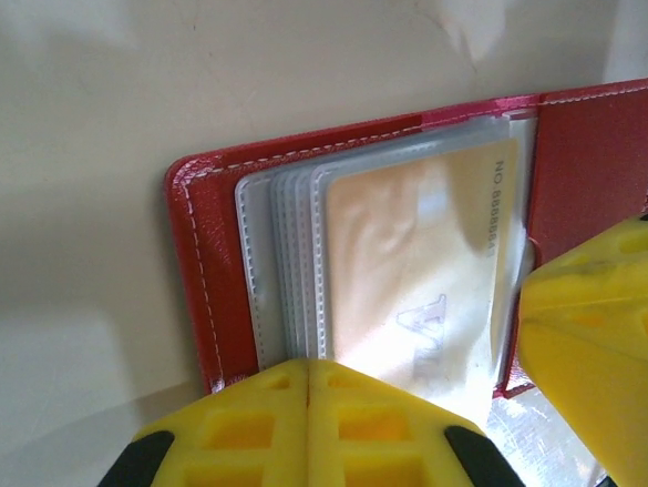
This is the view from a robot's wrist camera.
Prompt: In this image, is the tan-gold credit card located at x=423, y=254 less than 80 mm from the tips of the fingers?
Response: yes

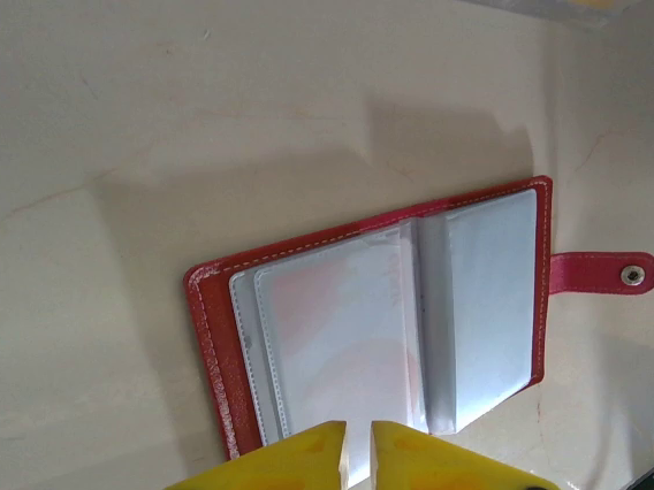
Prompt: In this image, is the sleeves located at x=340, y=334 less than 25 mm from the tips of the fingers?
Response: no

